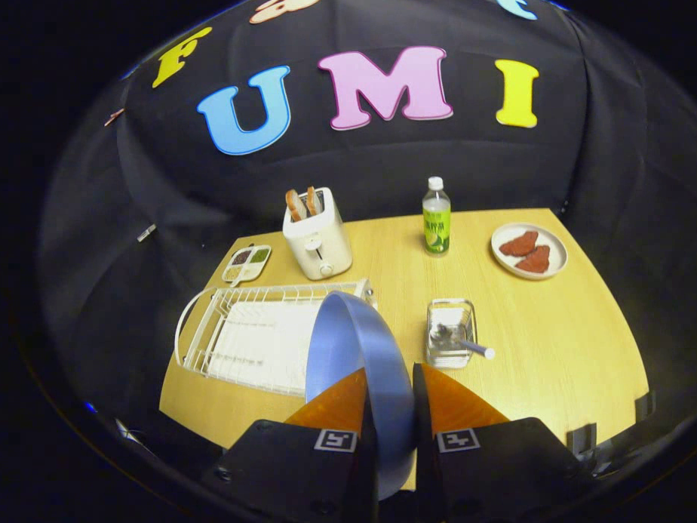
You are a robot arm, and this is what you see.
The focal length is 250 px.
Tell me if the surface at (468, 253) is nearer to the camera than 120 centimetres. yes
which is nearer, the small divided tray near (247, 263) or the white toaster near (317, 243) white toaster
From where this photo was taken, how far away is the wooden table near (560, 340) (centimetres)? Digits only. 30.3
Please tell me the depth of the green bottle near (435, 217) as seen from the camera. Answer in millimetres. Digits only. 494
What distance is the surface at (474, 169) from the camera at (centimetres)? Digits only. 68.7
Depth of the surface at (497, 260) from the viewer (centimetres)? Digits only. 50.4
